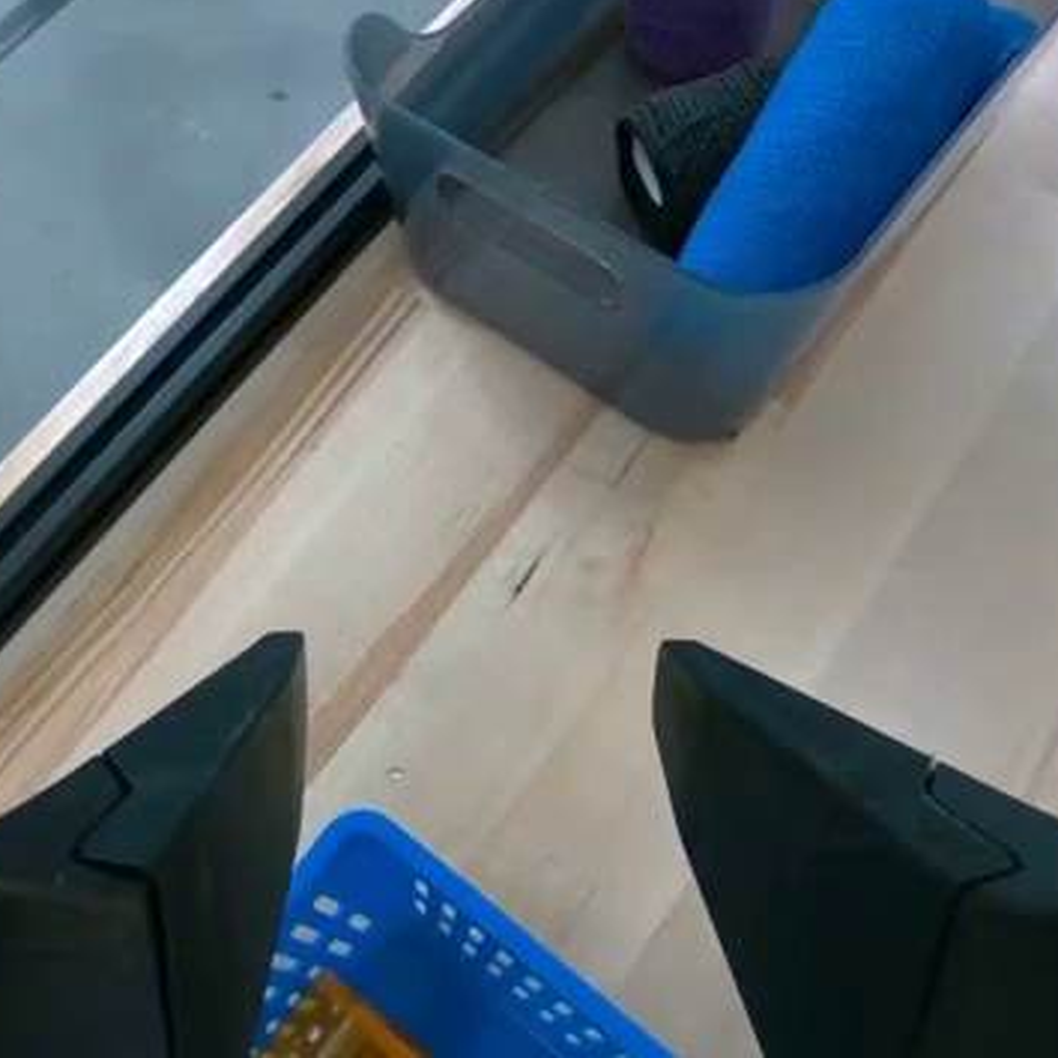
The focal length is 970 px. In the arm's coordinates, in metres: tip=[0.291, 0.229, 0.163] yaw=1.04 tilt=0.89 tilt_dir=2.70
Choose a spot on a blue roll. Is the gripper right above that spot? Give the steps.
Blue roll: at (835, 132)
Going straight down, the gripper lands at: (502, 918)
Error right in the image ≈ 0.092 m
Error up in the image ≈ 0.165 m
Image right, in the arm's axes = (cos(yaw), sin(yaw)) = (cos(1.04), sin(1.04)) = (0.506, 0.862)
Image up, in the arm's axes = (-sin(yaw), cos(yaw)) = (-0.862, 0.506)
Move = error right × image right + error up × image up = 0.092 × (0.506, 0.862) + 0.165 × (-0.862, 0.506) = (-0.096, 0.163) m
New position = tip + move = (0.291, 0.229) + (-0.096, 0.163) = (0.195, 0.392) m
Distance to move = √((-0.096)² + 0.163²) = 0.189 m
Lined up (within 0.02 m)? 0.189 ≥ 0.02, so no
